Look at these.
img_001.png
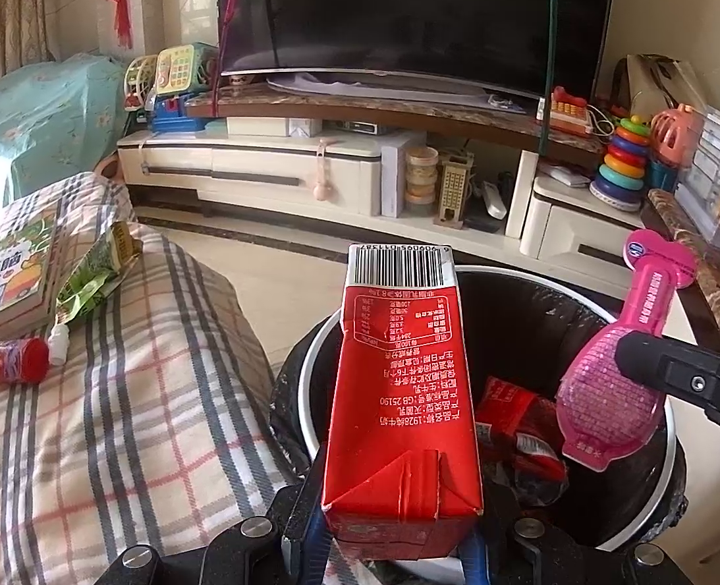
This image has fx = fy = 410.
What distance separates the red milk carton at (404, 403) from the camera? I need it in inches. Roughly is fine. Roughly 3 inches
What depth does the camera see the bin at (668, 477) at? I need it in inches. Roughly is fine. Roughly 5 inches
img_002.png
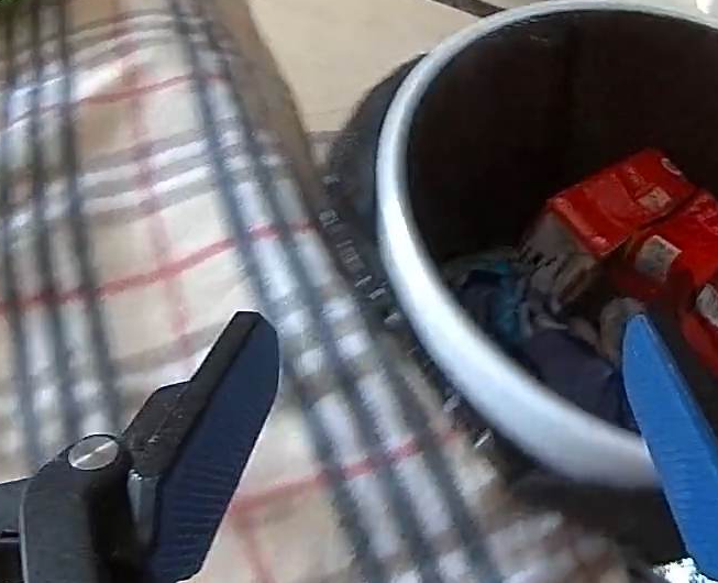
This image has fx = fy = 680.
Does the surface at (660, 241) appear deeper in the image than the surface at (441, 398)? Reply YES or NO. YES
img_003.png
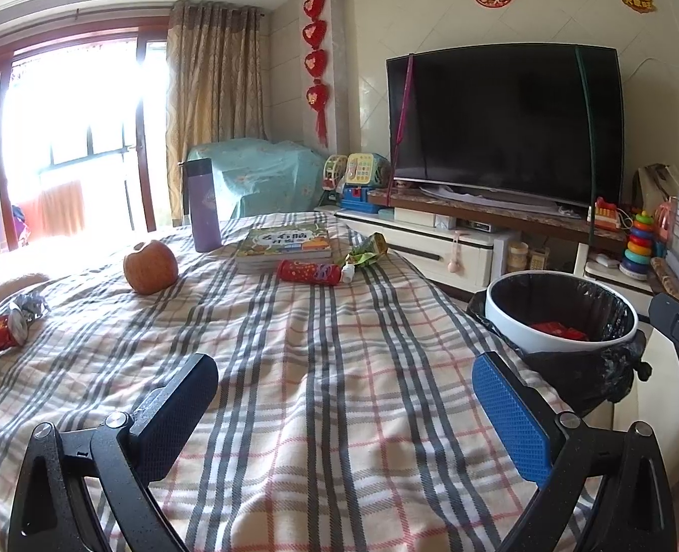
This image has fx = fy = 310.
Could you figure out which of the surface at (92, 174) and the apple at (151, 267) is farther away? The surface at (92, 174)
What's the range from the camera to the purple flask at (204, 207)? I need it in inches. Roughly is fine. Roughly 23 inches
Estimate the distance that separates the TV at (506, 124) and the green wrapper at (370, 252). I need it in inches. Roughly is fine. Roughly 45 inches
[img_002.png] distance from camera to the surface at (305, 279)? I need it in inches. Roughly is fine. Roughly 8 inches
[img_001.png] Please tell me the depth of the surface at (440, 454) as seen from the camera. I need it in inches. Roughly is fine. Roughly 3 inches
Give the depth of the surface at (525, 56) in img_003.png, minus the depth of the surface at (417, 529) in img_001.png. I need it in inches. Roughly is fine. 33 inches
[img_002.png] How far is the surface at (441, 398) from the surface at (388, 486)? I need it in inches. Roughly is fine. Roughly 1 inch
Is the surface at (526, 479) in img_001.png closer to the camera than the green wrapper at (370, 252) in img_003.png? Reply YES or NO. YES
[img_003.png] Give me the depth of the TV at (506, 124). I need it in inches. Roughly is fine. Roughly 44 inches
